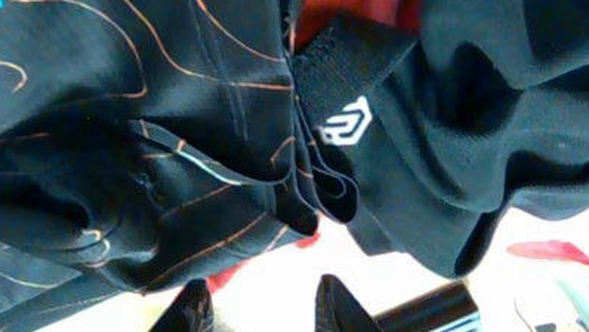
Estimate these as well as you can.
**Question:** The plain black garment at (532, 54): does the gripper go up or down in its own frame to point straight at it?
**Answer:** up

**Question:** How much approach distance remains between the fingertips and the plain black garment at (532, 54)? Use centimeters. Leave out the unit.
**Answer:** 5.4

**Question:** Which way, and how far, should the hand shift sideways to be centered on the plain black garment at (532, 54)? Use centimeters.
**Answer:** right: 7.2

